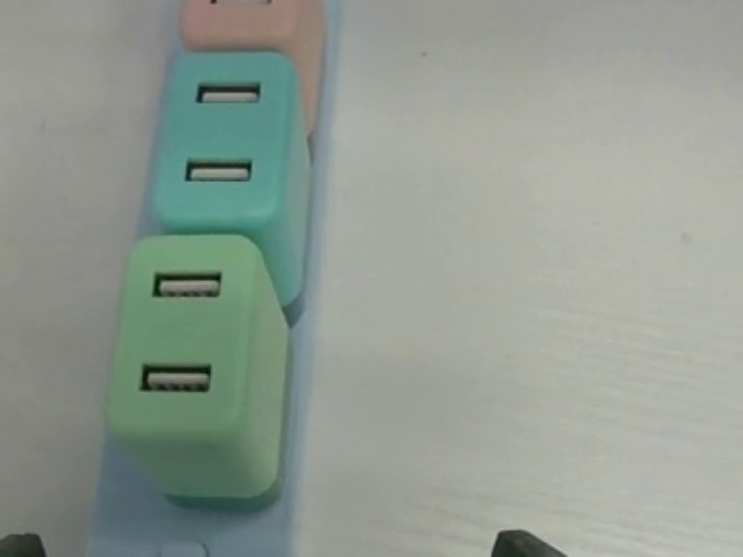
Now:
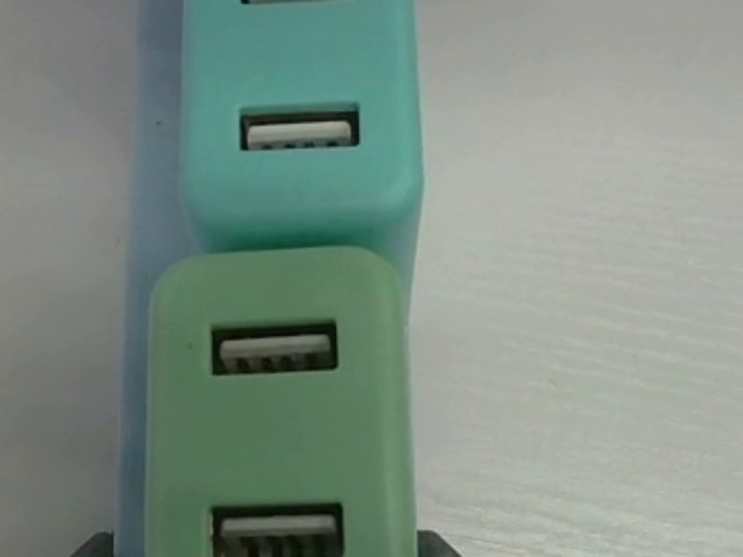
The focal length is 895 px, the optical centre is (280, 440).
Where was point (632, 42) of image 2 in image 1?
[578, 93]
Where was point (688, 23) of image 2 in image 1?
[623, 78]
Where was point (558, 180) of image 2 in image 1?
[515, 203]
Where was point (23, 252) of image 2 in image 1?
[105, 263]
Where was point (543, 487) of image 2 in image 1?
[496, 435]
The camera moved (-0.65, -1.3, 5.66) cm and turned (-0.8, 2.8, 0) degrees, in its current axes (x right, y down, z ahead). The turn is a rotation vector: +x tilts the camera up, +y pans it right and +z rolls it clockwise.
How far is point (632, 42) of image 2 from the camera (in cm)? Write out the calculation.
In image 1: (578, 93)
Lens distortion: small
Without the rotation = (578, 93) rotated by (0.8, -2.8, 0) degrees = (532, 84)
Disparity in x = 532 − 632 = -100 px
Pixels from centre = 532 − 280 = 252 px
Depth = (focal length × move right − pixels from centre × move ahead) / disparity = (895 × (-0.65) − 252 × 5.66) / (-100) = (-581.75 − 1426.32) / (-100) = -2008.07 / (-100) = 20.1 cm
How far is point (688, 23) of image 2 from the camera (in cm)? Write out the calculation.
In image 1: (623, 78)
Lens distortion: small
Without the rotation = (623, 78) rotated by (0.8, -2.8, 0) degrees = (576, 70)
Disparity in x = 576 − 688 = -112 px
Pixels from centre = 576 − 280 = 296 px
Depth = (focal length × move right − pixels from centre × move ahead) / disparity = (895 × (-0.65) − 296 × 5.66) / (-112) = (-581.75 − 1675.36) / (-112) = -2257.11 / (-112) = 20.2 cm
